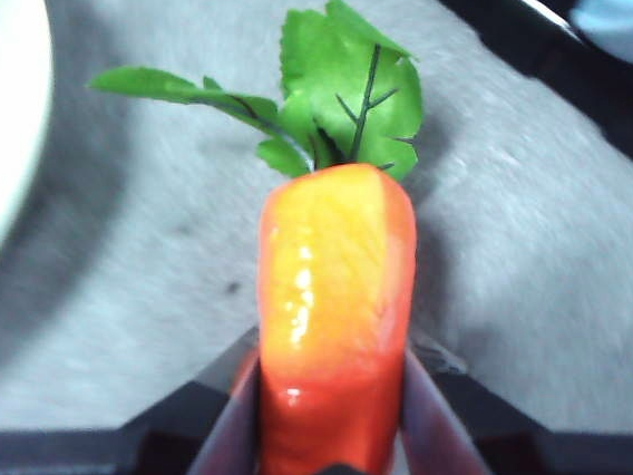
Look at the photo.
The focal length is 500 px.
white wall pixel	Can't see any white wall
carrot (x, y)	x=334, y=274
